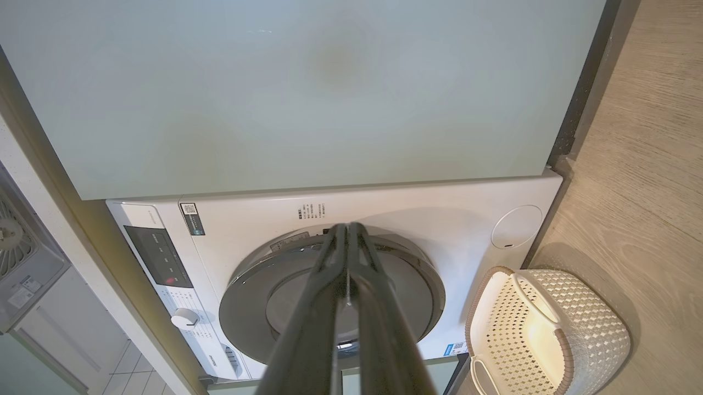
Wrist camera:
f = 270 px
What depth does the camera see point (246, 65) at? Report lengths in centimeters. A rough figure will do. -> 33 cm.
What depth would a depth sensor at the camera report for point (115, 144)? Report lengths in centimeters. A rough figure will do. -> 36 cm.
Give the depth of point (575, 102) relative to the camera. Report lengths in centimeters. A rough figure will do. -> 42 cm.
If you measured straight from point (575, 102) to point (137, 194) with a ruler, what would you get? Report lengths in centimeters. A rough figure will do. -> 70 cm.
